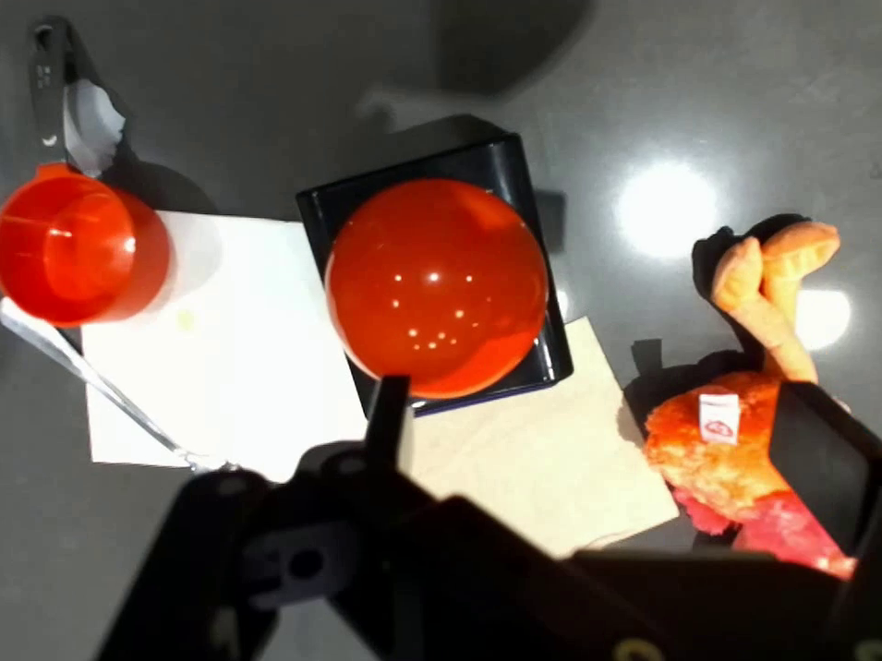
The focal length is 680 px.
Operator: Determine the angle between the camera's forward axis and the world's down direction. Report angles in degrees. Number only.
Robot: 18
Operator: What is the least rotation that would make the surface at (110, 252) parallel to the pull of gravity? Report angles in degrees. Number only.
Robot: 83
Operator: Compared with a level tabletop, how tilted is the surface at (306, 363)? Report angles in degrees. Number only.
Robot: 0
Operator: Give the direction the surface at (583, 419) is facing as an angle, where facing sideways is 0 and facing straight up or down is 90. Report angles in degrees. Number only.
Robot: 89
